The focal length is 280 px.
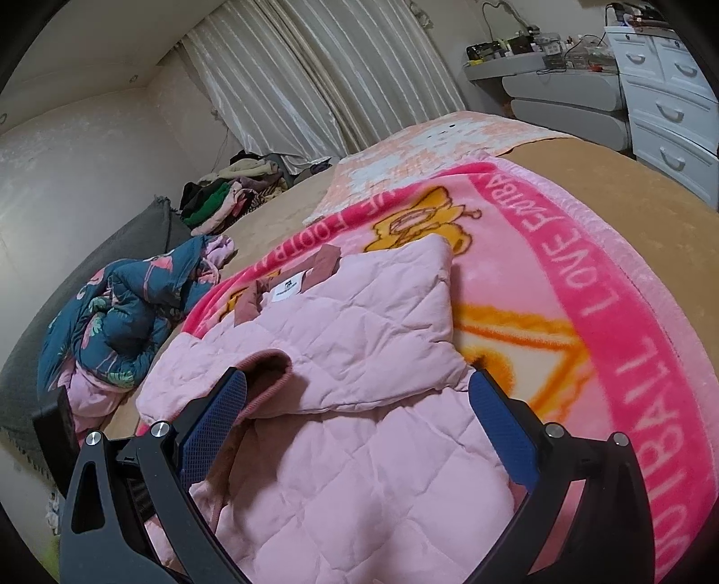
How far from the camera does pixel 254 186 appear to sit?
2.089 metres

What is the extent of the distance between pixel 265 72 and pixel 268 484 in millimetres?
2921

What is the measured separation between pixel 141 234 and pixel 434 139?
1991 mm

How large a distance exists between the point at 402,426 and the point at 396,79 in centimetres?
272.9

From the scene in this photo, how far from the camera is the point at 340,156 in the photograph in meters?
2.363

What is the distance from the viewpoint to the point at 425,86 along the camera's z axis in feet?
6.398

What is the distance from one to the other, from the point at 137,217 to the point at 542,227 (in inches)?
97.06

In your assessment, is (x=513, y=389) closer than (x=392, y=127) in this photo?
Yes

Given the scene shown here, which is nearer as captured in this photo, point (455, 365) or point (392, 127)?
point (455, 365)

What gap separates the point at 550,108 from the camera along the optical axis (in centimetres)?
102.7

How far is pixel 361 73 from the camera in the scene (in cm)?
188.9

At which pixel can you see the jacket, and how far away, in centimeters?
(351,342), 25.9 centimeters

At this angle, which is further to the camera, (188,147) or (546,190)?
(188,147)

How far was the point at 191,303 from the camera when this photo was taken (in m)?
0.837

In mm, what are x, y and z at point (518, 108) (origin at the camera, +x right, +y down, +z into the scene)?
(1148, -1331, 1368)

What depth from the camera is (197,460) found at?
0.065 m

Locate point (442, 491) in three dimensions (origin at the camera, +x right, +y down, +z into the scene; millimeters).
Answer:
(55, 127, 139)

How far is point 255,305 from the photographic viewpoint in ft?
1.622
